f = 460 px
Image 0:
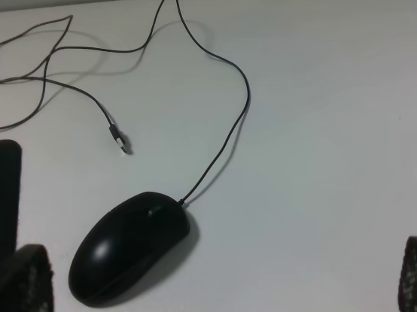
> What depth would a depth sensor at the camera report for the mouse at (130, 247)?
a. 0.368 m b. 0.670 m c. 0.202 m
a
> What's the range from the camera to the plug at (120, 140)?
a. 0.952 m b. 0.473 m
b
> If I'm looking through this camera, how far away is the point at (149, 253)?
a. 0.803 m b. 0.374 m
b
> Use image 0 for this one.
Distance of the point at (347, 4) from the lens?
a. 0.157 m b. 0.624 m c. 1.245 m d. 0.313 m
b
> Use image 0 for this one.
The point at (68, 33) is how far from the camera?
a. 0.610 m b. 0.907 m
a
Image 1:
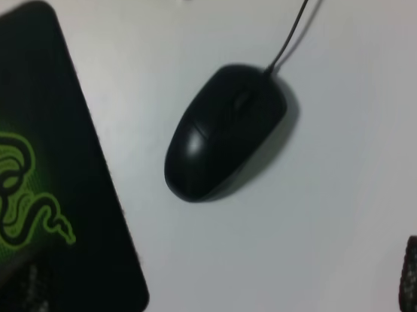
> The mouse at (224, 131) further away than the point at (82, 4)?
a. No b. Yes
a
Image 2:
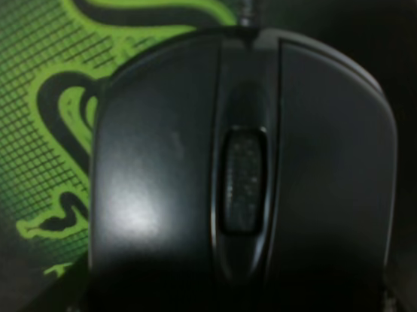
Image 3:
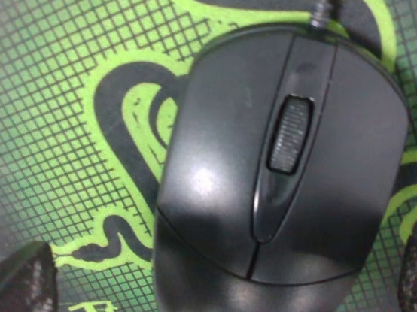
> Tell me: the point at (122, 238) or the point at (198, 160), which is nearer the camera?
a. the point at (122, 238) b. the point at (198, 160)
b
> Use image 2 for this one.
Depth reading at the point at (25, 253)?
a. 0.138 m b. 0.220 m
b
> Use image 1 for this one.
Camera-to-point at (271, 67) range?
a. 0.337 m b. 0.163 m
a
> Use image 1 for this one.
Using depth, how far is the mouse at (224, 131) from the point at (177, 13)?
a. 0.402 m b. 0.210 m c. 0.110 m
c
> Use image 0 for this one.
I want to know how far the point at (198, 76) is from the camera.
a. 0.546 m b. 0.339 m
a
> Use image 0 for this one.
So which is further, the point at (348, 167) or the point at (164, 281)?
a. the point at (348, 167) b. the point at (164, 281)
a
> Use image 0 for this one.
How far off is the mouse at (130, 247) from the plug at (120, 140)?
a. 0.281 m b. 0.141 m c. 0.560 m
b
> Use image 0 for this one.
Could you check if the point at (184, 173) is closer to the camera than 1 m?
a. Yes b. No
a
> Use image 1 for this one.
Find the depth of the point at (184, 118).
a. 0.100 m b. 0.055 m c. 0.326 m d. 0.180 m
c
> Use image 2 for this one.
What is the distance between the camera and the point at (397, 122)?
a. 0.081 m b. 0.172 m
b
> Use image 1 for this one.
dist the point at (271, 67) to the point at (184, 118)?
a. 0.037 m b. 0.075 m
b
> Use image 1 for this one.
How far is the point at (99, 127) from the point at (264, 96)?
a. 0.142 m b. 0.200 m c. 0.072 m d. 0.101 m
a
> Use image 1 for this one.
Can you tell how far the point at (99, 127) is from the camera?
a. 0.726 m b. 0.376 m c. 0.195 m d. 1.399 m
b
